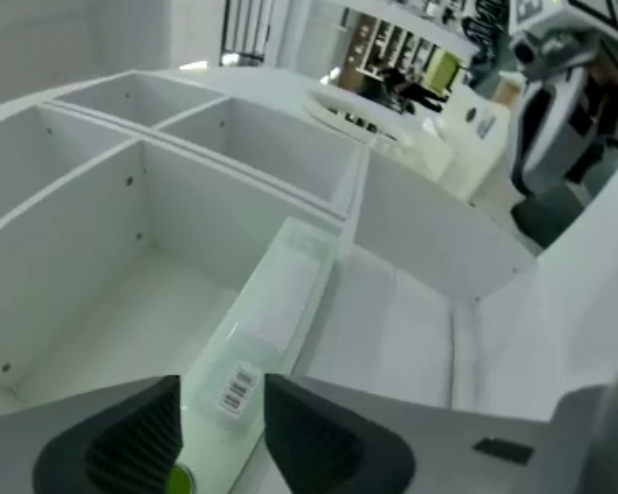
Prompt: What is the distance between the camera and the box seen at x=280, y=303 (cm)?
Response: The depth is 18.2 cm.

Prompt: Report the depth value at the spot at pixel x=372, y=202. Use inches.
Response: Approximately 24.4 in.

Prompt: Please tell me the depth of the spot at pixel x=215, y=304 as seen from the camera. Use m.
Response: The spot at pixel x=215, y=304 sits about 0.424 m away.

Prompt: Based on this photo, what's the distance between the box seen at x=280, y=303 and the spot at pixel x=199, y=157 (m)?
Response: I get 0.235 m.

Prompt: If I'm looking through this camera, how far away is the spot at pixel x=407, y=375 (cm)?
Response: It's about 50.9 cm away.

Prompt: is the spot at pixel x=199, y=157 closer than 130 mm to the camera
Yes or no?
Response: No

